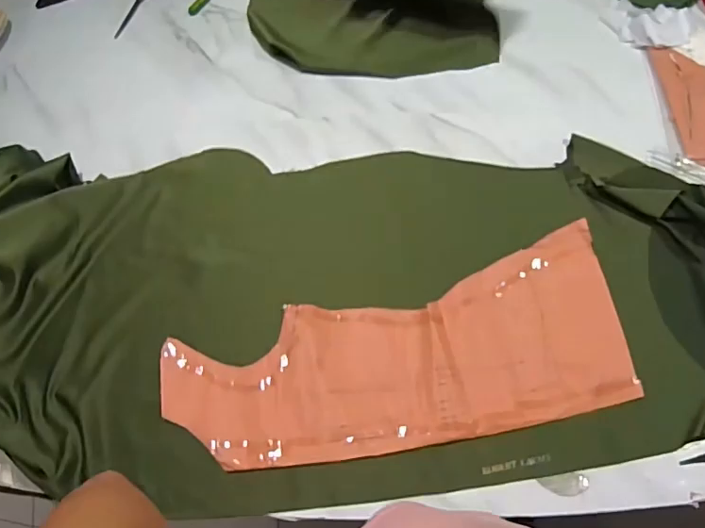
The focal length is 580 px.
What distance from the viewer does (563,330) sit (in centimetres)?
68.8

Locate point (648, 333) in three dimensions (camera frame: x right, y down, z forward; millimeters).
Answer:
(380, 84, 674)

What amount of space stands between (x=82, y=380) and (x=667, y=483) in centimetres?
79.3

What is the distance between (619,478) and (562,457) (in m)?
0.078

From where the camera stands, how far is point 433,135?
84.9cm

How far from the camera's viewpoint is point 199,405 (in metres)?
0.709

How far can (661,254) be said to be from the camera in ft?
2.355

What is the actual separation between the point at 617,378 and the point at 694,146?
41.4 cm

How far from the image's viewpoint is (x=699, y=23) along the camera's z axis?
88.0 cm

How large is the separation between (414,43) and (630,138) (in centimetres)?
39.2

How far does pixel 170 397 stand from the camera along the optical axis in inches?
28.25

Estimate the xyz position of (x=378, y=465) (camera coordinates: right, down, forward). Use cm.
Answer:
(2.7, 23.5, 64.8)

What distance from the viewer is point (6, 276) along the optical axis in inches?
30.51

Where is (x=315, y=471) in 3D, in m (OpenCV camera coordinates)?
(-0.048, 0.243, 0.652)

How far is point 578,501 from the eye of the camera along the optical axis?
60.3 centimetres

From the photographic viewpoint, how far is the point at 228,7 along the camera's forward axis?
3.439 ft
